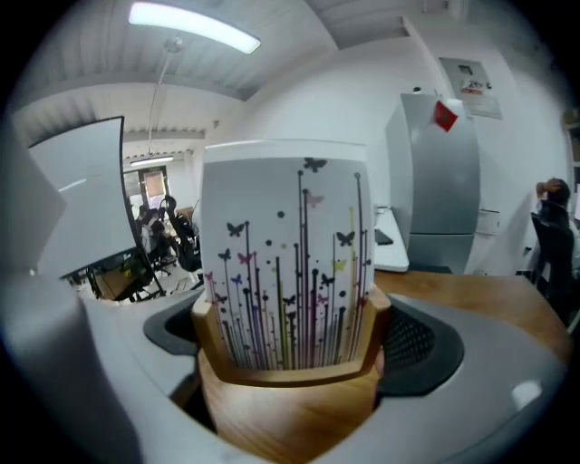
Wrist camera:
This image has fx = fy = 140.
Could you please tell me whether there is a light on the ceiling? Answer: Yes, there is a long, bright light on the ceiling.
closest to cam between the surface at 208,279 and the surface at 391,280? Answer: Should be the surface at 208,279.
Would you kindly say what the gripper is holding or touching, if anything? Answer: The gripper appears to be holding a white object decorated with butterflies and colourful stems, with a wooden-looking band around its lower part.
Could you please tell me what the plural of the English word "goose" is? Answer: The plural of "goose" is "geese".
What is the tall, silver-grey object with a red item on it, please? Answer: It looks like a refrigerator.
Tell me the distance from the viewpoint to the spot @ 285,244. I need it in cm. Answer: It's 7.7 cm away.
Which has the larger depth value, the surface at 305,257 or the surface at 406,187? Answer: The surface at 406,187, it's more distant.
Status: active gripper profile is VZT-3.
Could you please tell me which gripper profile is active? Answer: The active gripper profile is VZT-3.
